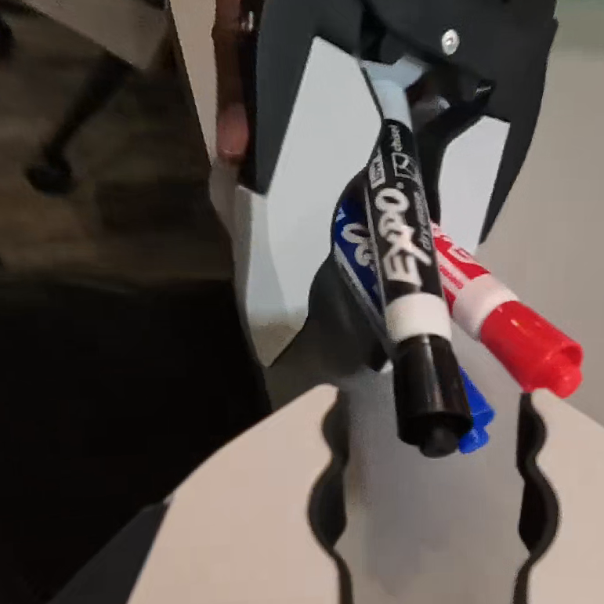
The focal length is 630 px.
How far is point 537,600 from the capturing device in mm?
69

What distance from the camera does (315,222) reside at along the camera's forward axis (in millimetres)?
189

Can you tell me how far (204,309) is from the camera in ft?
1.184

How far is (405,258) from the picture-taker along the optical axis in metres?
0.167

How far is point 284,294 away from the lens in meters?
0.193

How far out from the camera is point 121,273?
3.885ft

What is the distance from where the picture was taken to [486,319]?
0.539ft

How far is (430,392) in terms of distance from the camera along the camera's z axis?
0.141 m

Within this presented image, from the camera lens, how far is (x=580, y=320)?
0.833ft
